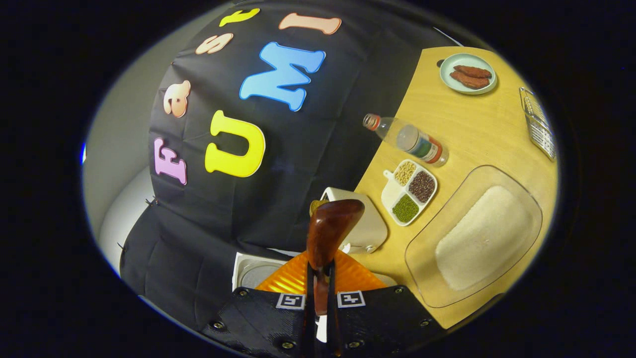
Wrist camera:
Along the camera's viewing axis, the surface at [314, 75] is 51 cm out.
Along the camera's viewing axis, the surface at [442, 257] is 22 cm out.
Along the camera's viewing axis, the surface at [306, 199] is 83 cm out.
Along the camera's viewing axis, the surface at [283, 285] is 8 cm out.
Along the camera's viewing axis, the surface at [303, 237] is 96 cm out.
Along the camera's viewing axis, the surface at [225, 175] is 71 cm out.
